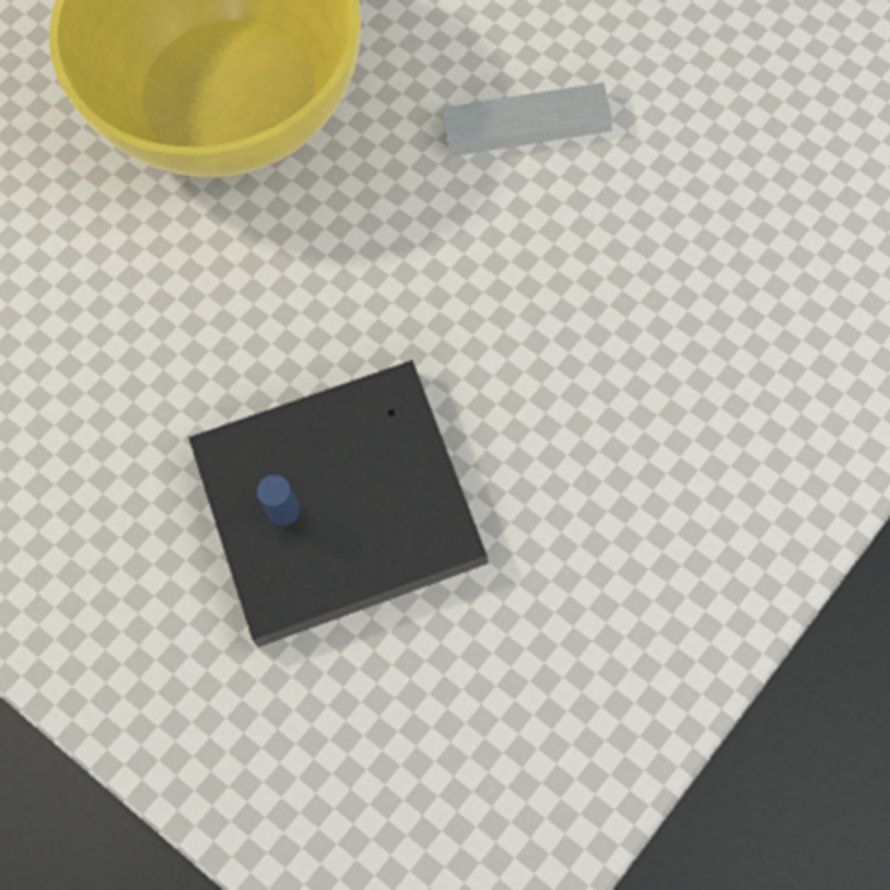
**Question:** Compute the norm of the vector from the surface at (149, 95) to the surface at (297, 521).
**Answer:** 28.7cm.

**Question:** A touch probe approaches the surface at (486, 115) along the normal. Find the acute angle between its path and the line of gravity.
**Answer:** 0 degrees.

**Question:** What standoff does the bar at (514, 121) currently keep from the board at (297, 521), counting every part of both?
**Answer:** 13.7cm.

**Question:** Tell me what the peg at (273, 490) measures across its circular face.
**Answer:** 1.6cm.

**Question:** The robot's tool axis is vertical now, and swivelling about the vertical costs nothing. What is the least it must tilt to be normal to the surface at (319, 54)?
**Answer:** 51 degrees.

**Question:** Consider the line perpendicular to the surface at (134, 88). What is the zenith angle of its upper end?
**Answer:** 48 degrees.

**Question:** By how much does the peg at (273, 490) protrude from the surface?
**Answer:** 3.1cm.

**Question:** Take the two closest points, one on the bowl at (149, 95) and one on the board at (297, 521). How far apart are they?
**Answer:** 13.0cm.

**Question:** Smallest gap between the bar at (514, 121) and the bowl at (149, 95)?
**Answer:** 5.6cm.

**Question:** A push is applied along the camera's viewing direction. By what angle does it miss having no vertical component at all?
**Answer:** 68 degrees.

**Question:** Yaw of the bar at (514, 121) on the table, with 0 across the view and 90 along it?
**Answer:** 9 degrees.

